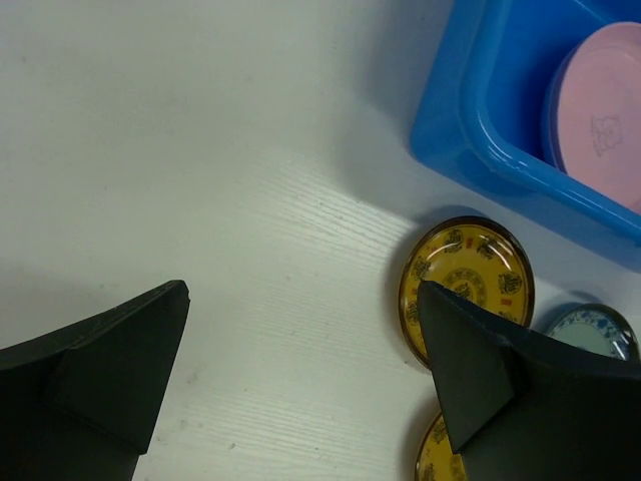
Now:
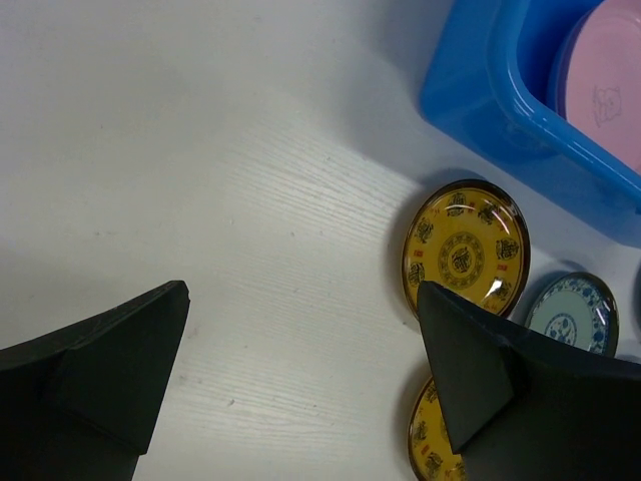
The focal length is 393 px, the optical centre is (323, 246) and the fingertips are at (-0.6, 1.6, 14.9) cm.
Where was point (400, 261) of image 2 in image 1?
[397, 300]
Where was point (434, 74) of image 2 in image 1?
[421, 119]
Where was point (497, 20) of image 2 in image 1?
[465, 75]
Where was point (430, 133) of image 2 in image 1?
[423, 173]
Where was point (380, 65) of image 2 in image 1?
[370, 113]
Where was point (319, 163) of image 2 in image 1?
[312, 208]
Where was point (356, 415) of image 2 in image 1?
[360, 457]
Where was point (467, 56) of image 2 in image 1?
[446, 105]
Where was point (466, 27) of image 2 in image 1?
[446, 76]
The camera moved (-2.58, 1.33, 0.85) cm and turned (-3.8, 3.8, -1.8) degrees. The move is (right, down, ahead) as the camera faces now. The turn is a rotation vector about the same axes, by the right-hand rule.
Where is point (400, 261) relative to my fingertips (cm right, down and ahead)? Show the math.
Same point in image 1: (397, 300)
Lens distortion: small
Corrected for the turn = (397, 300) rotated by (3.8, -3.8, 1.8) degrees = (369, 275)
Disparity in x = 369 - 400 = -31 px
Pixels from centre = 369 - 323 = 46 px
Depth = (focal length × move right - pixels from centre × move ahead) / disparity = (393 × (-2.58) - 46 × 0.85) / (-31) = (-1013.94 - 39.1) / (-31) = -1053.04 / (-31) = 34.0 cm
Right of the camera = (x - centre x) × depth / focal length = (400 - 323) × 34.0 / 393 = 6.7 cm
Down from the camera = (y - centre y) × depth / focal length = (261 - 246) × 34.0 / 393 = 1.3 cm
Offset = (right, down, depth) - fingertips = (6.7, 1.3, 34.0) - (-0.6, 1.6, 14.9) = (7.3, -0.3, 19.1) cm
Between the fingers? no
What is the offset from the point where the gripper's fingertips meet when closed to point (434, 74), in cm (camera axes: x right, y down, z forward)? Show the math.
Same point in image 1: (421, 119)
Lens distortion: small
Corrected for the turn = (421, 119) rotated by (3.8, -3.8, 1.8) degrees = (400, 94)
Disparity in x = 400 - 434 = -34 px
Pixels from centre = 400 - 323 = 77 px
Depth = (focal length × move right - pixels from centre × move ahead) / disparity = (393 × (-2.58) - 77 × 0.85) / (-34) = (-1013.94 - 65.45) / (-34) = -1079.39 / (-34) = 31.7 cm
Right of the camera = (x - centre x) × depth / focal length = (434 - 323) × 31.7 / 393 = 9.0 cm
Down from the camera = (y - centre y) × depth / focal length = (74 - 246) × 31.7 / 393 = -13.9 cm
Offset = (right, down, depth) - fingertips = (9.0, -13.9, 31.7) - (-0.6, 1.6, 14.9) = (9.6, -15.5, 16.8) cm
Between the fingers? no
